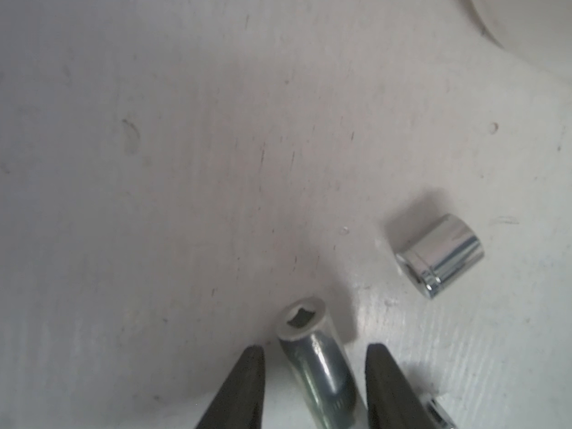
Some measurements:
Q1. Asked which side of the long chrome socket at (313, 354) the short socket at (439, 256) is on, which answer would be the truth, right or left?
A1. right

Q2. If a finger tracing straight across the picture must touch the long chrome socket at (313, 354) before the short socket at (439, 256), does it start from the left or right?
A2. left

